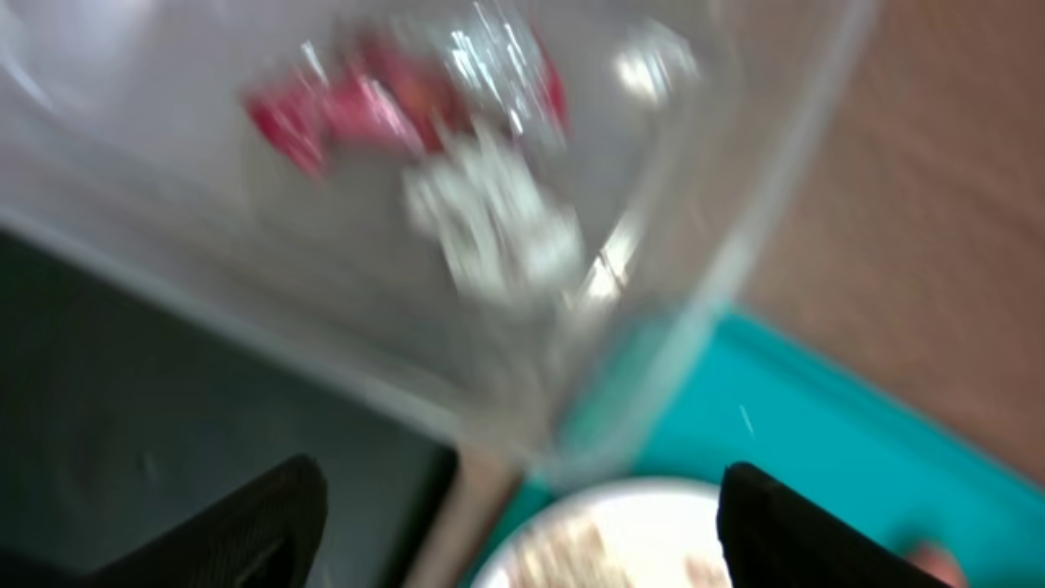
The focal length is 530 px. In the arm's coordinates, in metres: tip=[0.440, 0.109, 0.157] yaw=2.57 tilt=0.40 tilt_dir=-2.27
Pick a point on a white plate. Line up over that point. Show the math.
White plate: pixel (650, 515)
Spot straight below the gripper: (505, 346)
Offset right in the picture ≈ 0.072 m
Offset up in the picture ≈ -0.083 m
Picture right, in the arm's axes = (cos(yaw), sin(yaw)) = (cos(2.57), sin(2.57)) = (-0.841, 0.541)
Picture up, in the arm's axes = (-sin(yaw), cos(yaw)) = (-0.541, -0.841)
Move = offset right × picture right + offset up × picture up = 0.072 × (-0.841, 0.541) + (-0.083) × (-0.541, -0.841) = (-0.016, 0.109) m
Target = tip + move = (0.440, 0.109) + (-0.016, 0.109) = (0.424, 0.218) m
Length of the move = √((-0.016)² + 0.109²) = 0.110 m
Lined up to begin with (within 0.02 m)? 0.110 ≥ 0.02, so no
